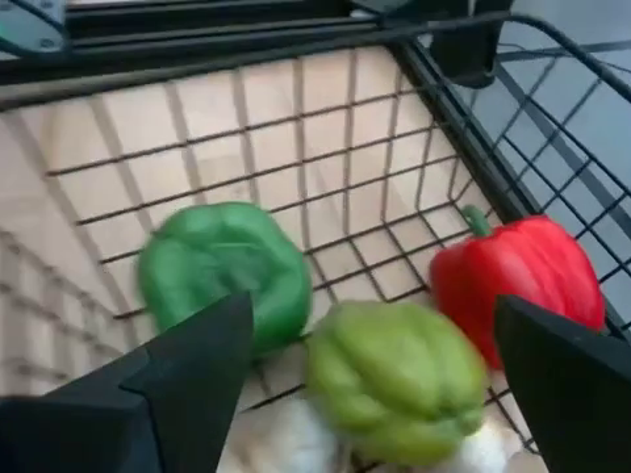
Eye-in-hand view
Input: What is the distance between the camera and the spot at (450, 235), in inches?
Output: 11.3 inches
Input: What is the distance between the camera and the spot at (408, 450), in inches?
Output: 5.9 inches
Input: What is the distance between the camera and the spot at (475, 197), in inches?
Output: 12.2 inches
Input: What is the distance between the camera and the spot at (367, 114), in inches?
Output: 14.0 inches
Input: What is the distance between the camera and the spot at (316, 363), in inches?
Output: 6.6 inches
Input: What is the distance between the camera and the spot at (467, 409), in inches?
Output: 6.0 inches
